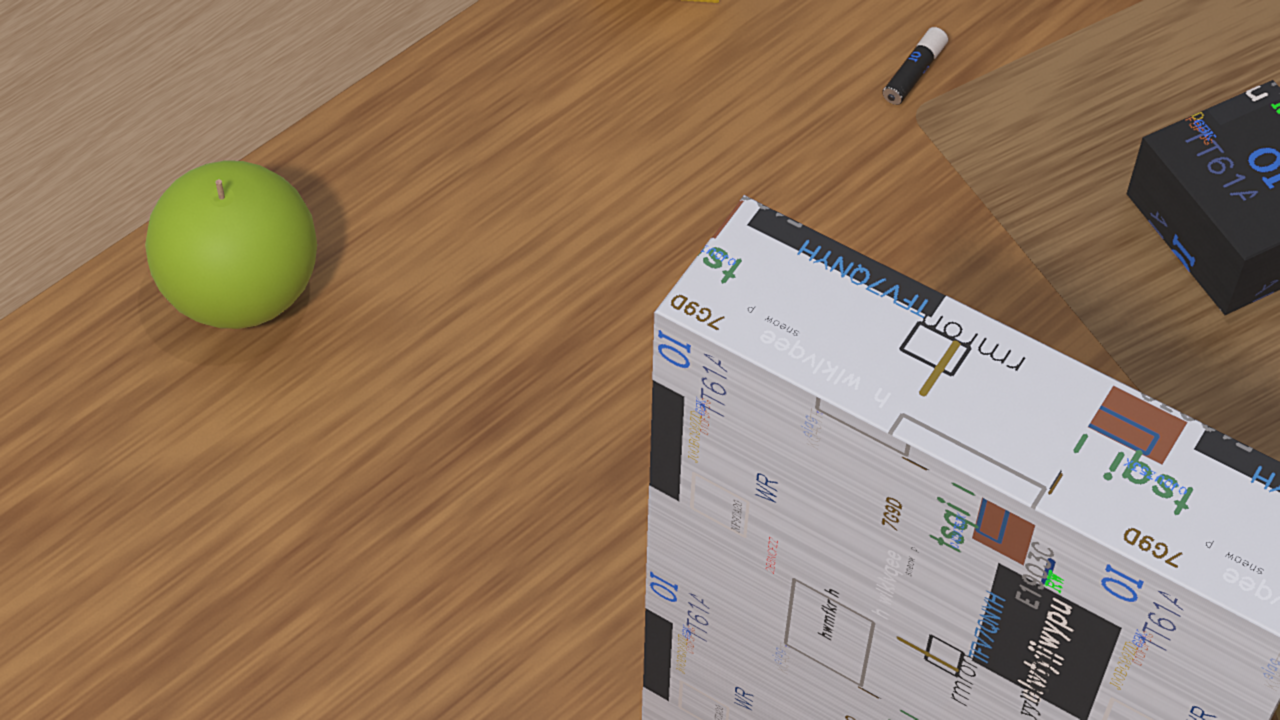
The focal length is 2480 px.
Query: Is the box near [1218, 195] less than 200 centimeters out from the lens?
Result: Yes
Query: Who's closer to the camera, the surface at [654, 590] or the surface at [170, 508]?
Result: surface at [654, 590]
Query: What's the camera depth reading for the surface at [947, 282] (cm)? Roughly is fine.
Result: 108
Query: How far is the battery near [915, 66] beyond the surface at [1272, 459] as seen from the camera (cm)? Roughly is fine.
Result: 43
Query: Which of the surface at [278, 304] and the surface at [222, 153] is at the front, depth-wise?
Result: surface at [278, 304]
Query: What's the spatial distance between the box near [1218, 195] and the battery near [915, 66] (cm)? Roughly is fine.
Result: 16
Query: distance camera the surface at [766, 309]
Give it in cm. Roughly is fine.
Result: 73
